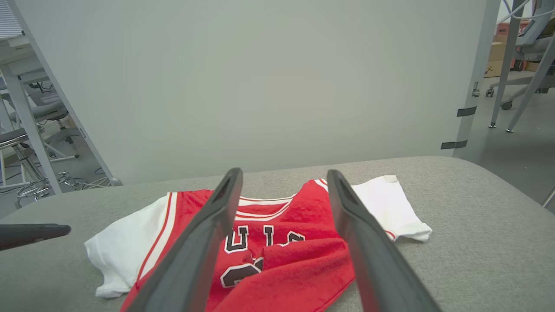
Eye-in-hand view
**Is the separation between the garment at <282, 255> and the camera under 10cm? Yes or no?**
no

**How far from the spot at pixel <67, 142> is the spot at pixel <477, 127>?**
4.093m

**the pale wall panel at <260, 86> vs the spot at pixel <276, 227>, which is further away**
the pale wall panel at <260, 86>

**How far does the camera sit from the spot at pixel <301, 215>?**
0.288m

